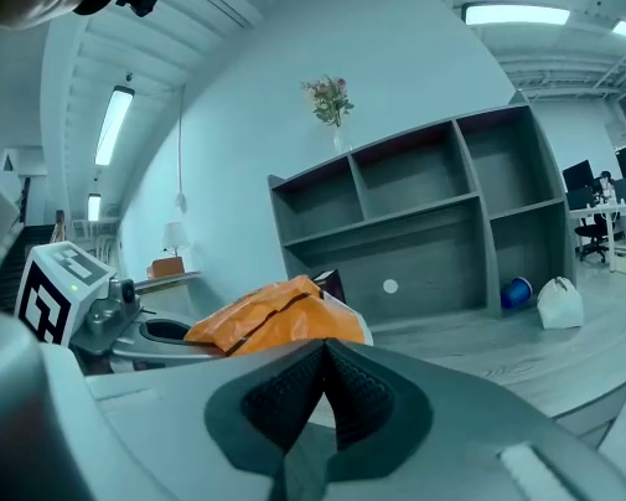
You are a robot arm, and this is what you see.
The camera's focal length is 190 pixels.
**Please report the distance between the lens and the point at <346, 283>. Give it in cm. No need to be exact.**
69 cm

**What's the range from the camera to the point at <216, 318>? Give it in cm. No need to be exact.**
15 cm

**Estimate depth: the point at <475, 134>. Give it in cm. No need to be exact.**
41 cm

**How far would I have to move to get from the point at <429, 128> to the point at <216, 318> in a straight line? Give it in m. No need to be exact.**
0.62 m

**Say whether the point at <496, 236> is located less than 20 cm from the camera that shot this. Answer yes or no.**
No

